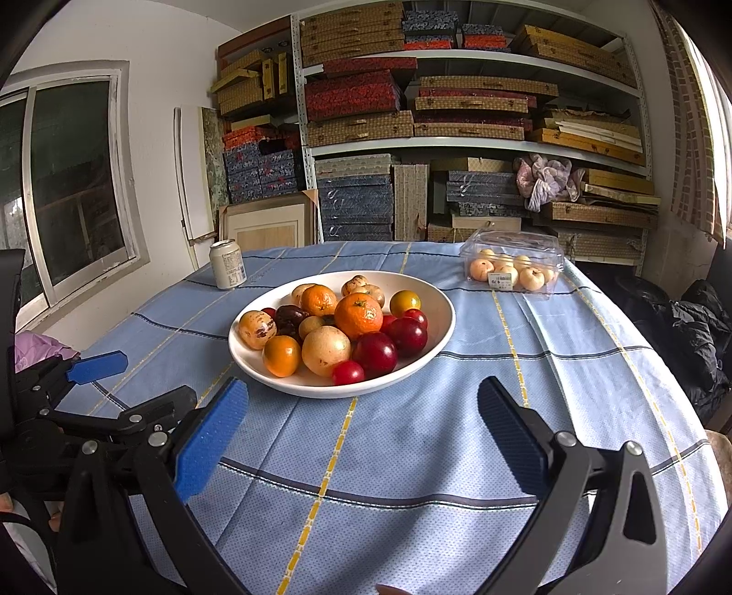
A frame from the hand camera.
[request] If one sentence says the can at (x=224, y=255) is not left of centre and another says the can at (x=224, y=255) is not right of centre, which sentence is wrong, the second or the first?
[reply] the first
[request] Someone told to hand over the left one of the tangerine at (x=359, y=315) and the can at (x=224, y=255), as seen in this photo, gives the tangerine at (x=359, y=315). Was that wrong?
[reply] yes
[request] If the lens is focused on the tangerine at (x=359, y=315), should I tell the photographer to turn the focus farther or nearer to sharpen the can at (x=224, y=255)?
[reply] farther
[request] If this were one lens of a stereo pair, which would show the smaller disparity between left and right images: the tangerine at (x=359, y=315) or the can at (x=224, y=255)?
[reply] the can
